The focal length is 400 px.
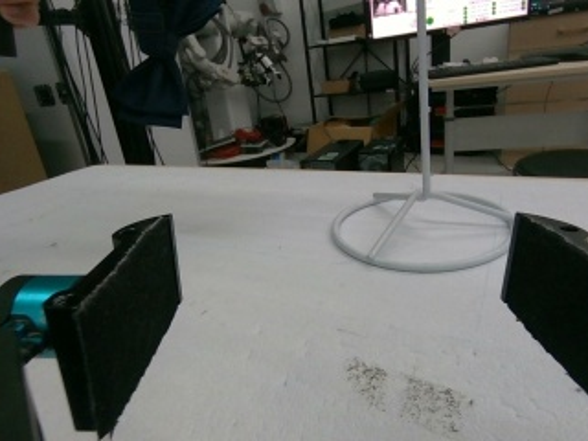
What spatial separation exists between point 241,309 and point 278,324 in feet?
0.094

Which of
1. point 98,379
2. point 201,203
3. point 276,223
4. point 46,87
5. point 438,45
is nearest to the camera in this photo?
point 98,379

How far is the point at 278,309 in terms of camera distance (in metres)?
0.234

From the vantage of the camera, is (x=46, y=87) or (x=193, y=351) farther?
(x=46, y=87)

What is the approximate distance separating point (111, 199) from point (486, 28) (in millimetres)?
2966

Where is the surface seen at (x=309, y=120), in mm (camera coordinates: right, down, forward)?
(138, -874, 3485)

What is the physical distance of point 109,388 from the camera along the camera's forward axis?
0.217 feet

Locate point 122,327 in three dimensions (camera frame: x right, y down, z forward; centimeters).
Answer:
(-3.0, 1.9, 7.1)

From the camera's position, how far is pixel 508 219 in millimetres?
297

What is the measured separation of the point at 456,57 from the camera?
2.828 meters

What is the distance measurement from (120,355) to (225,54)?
10.417 feet

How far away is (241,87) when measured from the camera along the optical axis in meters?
3.198

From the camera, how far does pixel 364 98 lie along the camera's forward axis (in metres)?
3.161

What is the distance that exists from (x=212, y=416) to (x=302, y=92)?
3.459 meters

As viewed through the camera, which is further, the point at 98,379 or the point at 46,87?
the point at 46,87

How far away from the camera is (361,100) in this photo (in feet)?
10.457

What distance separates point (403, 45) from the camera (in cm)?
300.1
